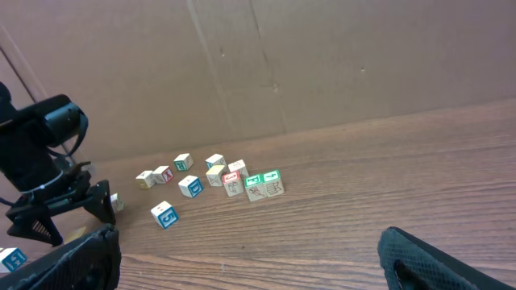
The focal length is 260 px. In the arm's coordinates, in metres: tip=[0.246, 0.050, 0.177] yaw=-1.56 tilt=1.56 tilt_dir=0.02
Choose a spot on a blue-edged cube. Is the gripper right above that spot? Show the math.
Blue-edged cube: at (164, 213)
Going straight down, the gripper lands: below the image
Gap right in the image ≈ -0.214 m
Gap up in the image ≈ 0.276 m
Image right, in the arm's axes = (cos(yaw), sin(yaw)) = (cos(-1.56), sin(-1.56)) = (0.011, -1.000)
Image up, in the arm's axes = (-sin(yaw), cos(yaw)) = (1.000, 0.011)
Move = gap right × image right + gap up × image up = -0.214 × (0.011, -1.000) + 0.276 × (1.000, 0.011) = (0.274, 0.217) m
Target = tip + move = (0.246, 0.050) + (0.274, 0.217) = (0.520, 0.267) m
Length of the move = √(0.274² + 0.217²) = 0.350 m
Lined up (within 0.02 m)? 0.350 ≥ 0.02, so no
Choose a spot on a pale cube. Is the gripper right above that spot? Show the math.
Pale cube: at (231, 180)
Going straight down, the gripper lands: below the image
Gap right in the image ≈ -0.096 m
Gap up in the image ≈ 0.320 m
Image right, in the arm's axes = (cos(yaw), sin(yaw)) = (cos(-1.56), sin(-1.56)) = (0.011, -1.000)
Image up, in the arm's axes = (-sin(yaw), cos(yaw)) = (1.000, 0.011)
Move = gap right × image right + gap up × image up = -0.096 × (0.011, -1.000) + 0.320 × (1.000, 0.011) = (0.319, 0.100) m
Target = tip + move = (0.246, 0.050) + (0.319, 0.100) = (0.565, 0.150) m
Length of the move = √(0.319² + 0.100²) = 0.334 m
Lined up (within 0.02 m)? 0.334 ≥ 0.02, so no
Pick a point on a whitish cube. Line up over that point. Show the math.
Whitish cube: at (275, 188)
Going straight down, the gripper lands: below the image
Gap right in the image ≈ -0.022 m
Gap up in the image ≈ 0.287 m
Image right, in the arm's axes = (cos(yaw), sin(yaw)) = (cos(-1.56), sin(-1.56)) = (0.011, -1.000)
Image up, in the arm's axes = (-sin(yaw), cos(yaw)) = (1.000, 0.011)
Move = gap right × image right + gap up × image up = -0.022 × (0.011, -1.000) + 0.287 × (1.000, 0.011) = (0.287, 0.025) m
Target = tip + move = (0.246, 0.050) + (0.287, 0.025) = (0.533, 0.075) m
Length of the move = √(0.287² + 0.025²) = 0.288 m
Lined up to begin with (within 0.02 m)? 0.288 ≥ 0.02, so no
